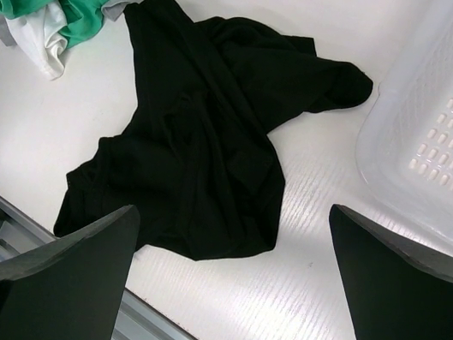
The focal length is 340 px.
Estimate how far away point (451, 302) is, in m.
0.066
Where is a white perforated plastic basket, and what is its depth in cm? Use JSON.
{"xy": [433, 145], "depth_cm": 29.4}
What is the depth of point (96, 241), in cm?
10.7
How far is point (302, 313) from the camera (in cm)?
31.1
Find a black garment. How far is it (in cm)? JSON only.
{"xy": [193, 160], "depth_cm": 29.8}
